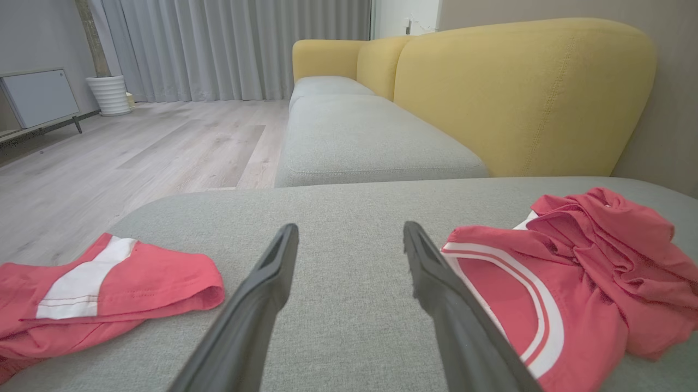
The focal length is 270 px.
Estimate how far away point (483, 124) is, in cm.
77.8
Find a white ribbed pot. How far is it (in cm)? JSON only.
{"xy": [107, 87], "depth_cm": 251.6}
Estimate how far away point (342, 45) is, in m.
2.57
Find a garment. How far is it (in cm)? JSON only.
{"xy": [580, 279], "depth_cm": 24.3}
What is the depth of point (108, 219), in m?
1.03
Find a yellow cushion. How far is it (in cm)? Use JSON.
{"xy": [531, 87], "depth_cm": 61.1}
